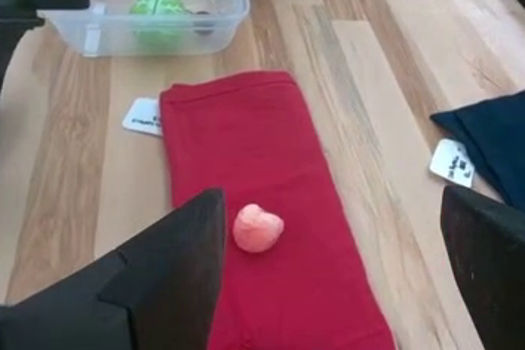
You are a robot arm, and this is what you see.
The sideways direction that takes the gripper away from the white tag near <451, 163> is left.
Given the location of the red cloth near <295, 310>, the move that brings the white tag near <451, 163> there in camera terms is 13.2 cm to the left, 7.9 cm down and 11.2 cm back.
